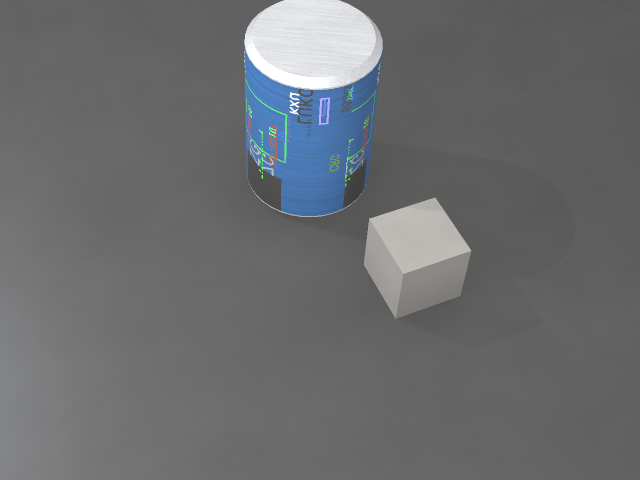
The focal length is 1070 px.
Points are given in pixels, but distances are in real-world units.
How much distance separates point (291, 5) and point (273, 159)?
0.278ft

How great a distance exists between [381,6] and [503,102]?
122 mm

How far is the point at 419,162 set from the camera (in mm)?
664

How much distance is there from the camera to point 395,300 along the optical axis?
1.902ft

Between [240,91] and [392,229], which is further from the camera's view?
[240,91]

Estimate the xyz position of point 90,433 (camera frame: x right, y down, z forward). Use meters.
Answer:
(-0.115, 0.097, 0.536)

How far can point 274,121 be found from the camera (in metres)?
0.574

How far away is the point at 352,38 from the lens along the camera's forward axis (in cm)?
56.7

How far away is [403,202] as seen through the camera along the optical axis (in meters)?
0.642

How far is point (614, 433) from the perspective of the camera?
54.9 cm

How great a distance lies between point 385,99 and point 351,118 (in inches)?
5.14

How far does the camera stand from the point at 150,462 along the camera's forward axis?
0.527m

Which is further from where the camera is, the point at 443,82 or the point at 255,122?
the point at 443,82

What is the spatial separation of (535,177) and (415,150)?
0.076 m

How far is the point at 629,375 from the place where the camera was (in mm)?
571

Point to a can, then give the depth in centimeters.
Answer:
[310, 104], 55.6 centimeters

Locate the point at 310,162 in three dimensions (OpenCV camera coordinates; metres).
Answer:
(-0.005, -0.043, 0.590)

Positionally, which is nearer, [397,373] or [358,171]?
[397,373]
